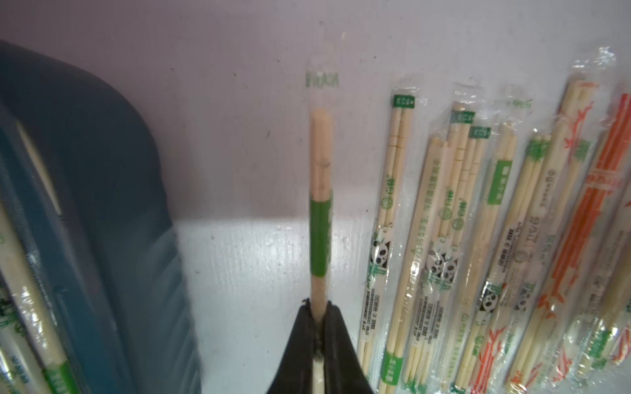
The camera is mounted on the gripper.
What is the range offset of the point at (251, 269) behind the paired disposable chopsticks seen at (321, 205)?

0.065 metres.

What is the range offset of the point at (296, 299) behind the point at (263, 32)?

0.042 metres.

How far from the camera would you say the point at (217, 365) is?

0.154 metres.

Is the point at (262, 139) less than 0.06 metres from the camera?

No.

In this picture, how far from the camera is the point at (377, 281)?

0.147 metres.

From the camera, how far is the point at (254, 352)?

0.155 metres.

Next, the distance between the paired disposable chopsticks seen at (321, 205) and the point at (377, 281).

0.099 metres.

dist the point at (296, 299) to the point at (251, 269)?

0.036 metres.

